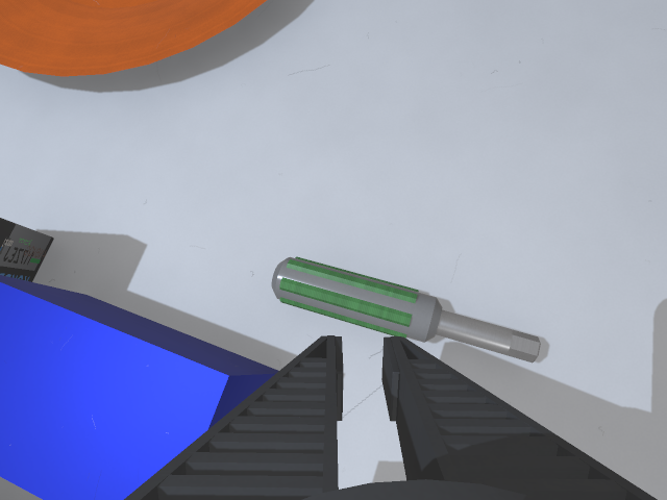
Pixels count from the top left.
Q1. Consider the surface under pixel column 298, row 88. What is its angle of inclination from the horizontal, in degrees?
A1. 0 deg

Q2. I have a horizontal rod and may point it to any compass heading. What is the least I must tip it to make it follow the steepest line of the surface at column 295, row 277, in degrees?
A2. 8 deg

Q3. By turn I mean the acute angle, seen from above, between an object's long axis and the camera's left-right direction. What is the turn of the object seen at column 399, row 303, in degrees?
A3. 17 deg

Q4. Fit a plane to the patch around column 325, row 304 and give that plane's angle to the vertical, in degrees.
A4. 37 deg

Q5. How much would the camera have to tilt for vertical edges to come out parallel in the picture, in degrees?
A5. 73 deg

